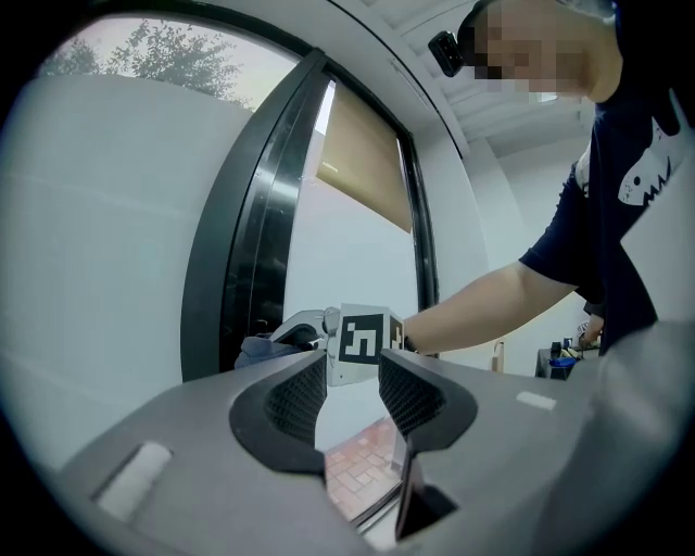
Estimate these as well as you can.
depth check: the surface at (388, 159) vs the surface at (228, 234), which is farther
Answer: The surface at (388, 159).
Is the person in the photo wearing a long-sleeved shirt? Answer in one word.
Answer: No
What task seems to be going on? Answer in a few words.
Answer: Wiping a window or glass door
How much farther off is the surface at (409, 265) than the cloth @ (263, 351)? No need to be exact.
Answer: 586 mm.
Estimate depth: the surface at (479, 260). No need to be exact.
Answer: 731 mm.
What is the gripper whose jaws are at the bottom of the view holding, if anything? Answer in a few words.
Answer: Nothing, its jaws are empty
